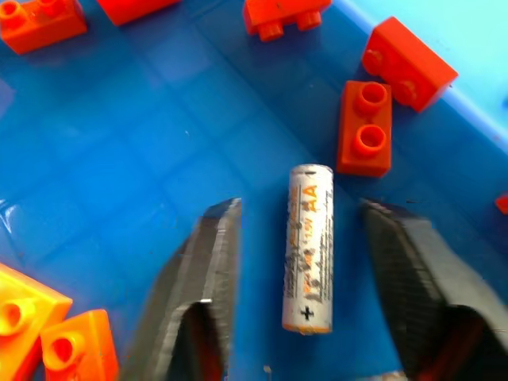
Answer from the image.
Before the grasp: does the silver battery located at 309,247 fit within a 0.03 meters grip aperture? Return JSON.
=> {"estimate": true}
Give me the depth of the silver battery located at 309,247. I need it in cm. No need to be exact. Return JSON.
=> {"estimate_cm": 9}
